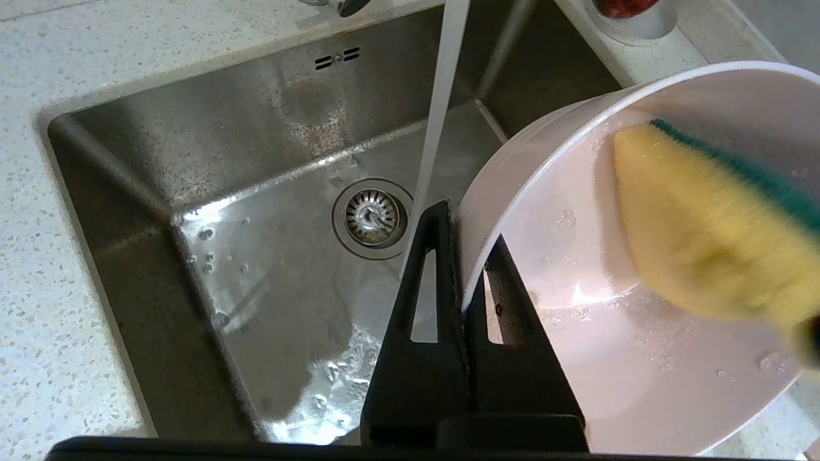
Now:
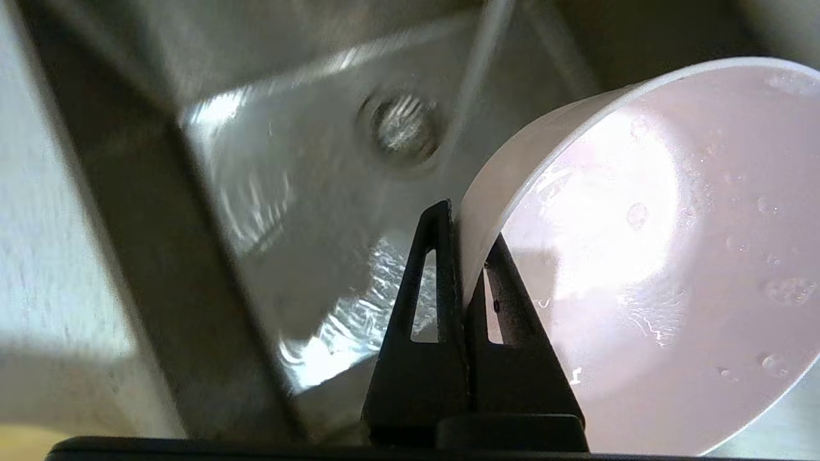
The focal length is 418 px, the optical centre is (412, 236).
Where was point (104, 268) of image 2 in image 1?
[116, 361]
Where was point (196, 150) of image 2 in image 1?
[189, 245]
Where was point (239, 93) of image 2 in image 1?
[228, 193]
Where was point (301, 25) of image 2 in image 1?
[281, 137]
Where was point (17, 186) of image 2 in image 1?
[46, 296]
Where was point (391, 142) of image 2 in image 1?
[365, 225]
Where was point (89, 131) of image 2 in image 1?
[104, 245]
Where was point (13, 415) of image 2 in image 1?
out of view
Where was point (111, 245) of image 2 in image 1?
[121, 341]
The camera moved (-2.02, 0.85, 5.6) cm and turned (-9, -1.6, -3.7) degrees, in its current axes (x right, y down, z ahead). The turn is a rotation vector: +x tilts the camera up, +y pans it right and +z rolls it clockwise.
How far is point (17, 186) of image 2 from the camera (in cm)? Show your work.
Match in image 1: (46, 296)
Lens distortion: small
With the camera's turn undone = (46, 296) rotated by (9, 1.6, 3.7) degrees = (67, 207)
Disparity in x = 67 - 17 = 50 px
Pixels from centre = 67 - 412 = -345 px
Depth = (focal length * move right - pixels from centre * move ahead) / disparity = (418 * (-2.02) - (-345) * 5.6) / 50 = (-844.36 - (-1932)) / 50 = 1087.64 / 50 = 21.8 cm
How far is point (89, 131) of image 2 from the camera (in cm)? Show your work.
Match in image 1: (104, 245)
Lens distortion: small
With the camera's turn undone = (104, 245) rotated by (9, 1.6, 3.7) degrees = (120, 160)
Disparity in x = 120 - 89 = 31 px
Pixels from centre = 120 - 412 = -292 px
Depth = (focal length * move right - pixels from centre * move ahead) / disparity = (418 * (-2.02) - (-292) * 5.6) / 31 = (-844.36 - (-1635.2)) / 31 = 790.84 / 31 = 25.5 cm
